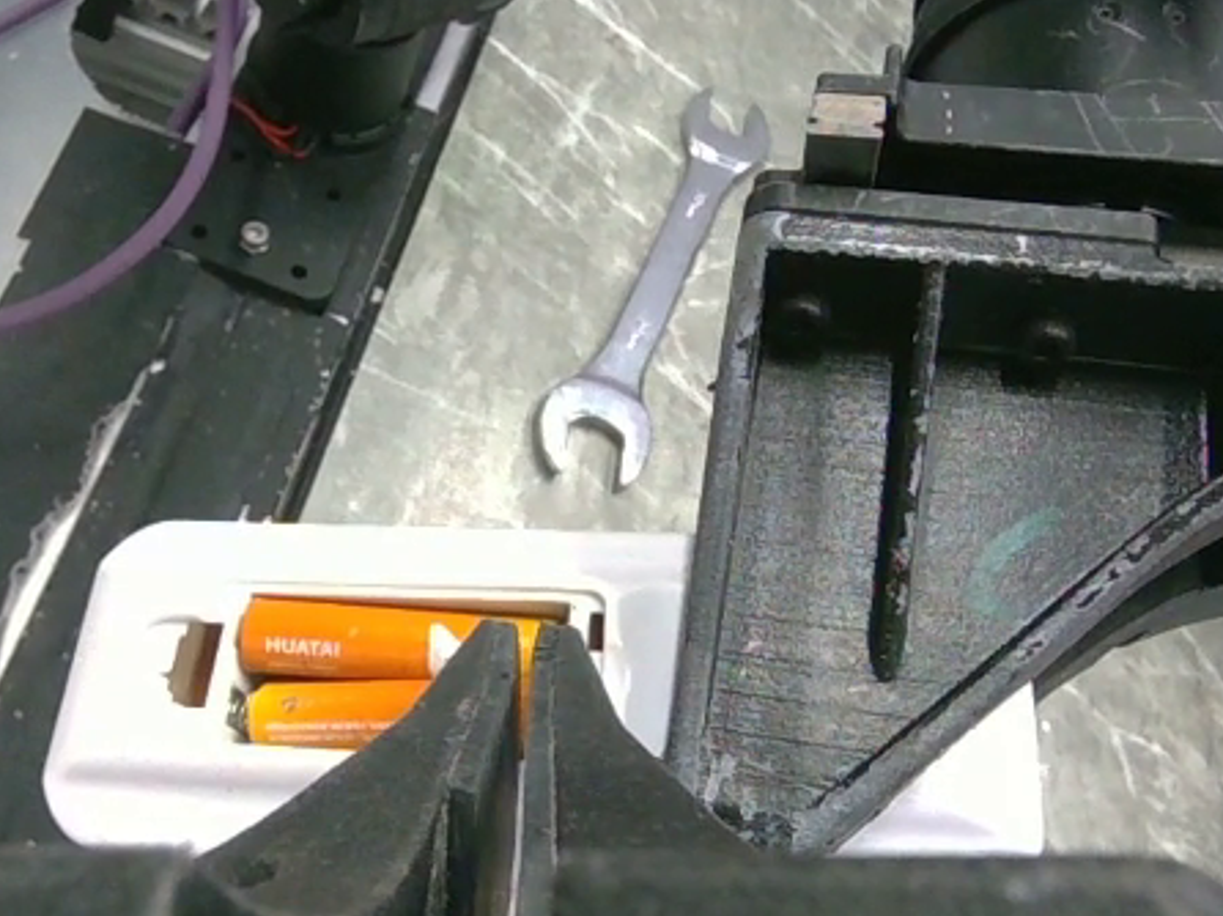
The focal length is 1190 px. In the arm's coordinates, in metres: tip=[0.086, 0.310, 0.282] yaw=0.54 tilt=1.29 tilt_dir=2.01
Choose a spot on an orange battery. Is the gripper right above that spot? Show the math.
Orange battery: pixel (330, 714)
Spot straight below the gripper: (293, 871)
Offset right in the image: about -0.021 m (as if seen from straight overhead; perspective puts the point's pixel right of the landing spot)
Offset up in the image: about -0.005 m (as if seen from straight overhead; perspective puts the point's pixel above the landing spot)
Image right, in the arm's axes = (cos(yaw), sin(yaw)) = (cos(0.54), sin(0.54)) = (0.858, 0.514)
Image up, in the arm's axes = (-sin(yaw), cos(yaw)) = (-0.514, 0.858)
Move = offset right * image right + offset up * image up = -0.021 * (0.858, 0.514) + (-0.005) * (-0.514, 0.858) = (-0.015, -0.015) m
New position = tip + move = (0.086, 0.310) + (-0.015, -0.015) = (0.071, 0.295) m
Distance to move = sqrt((-0.015)^2 + (-0.015)^2) = 0.021 m
Lined up (within 0.02 m)? 0.021 >= 0.02, so no
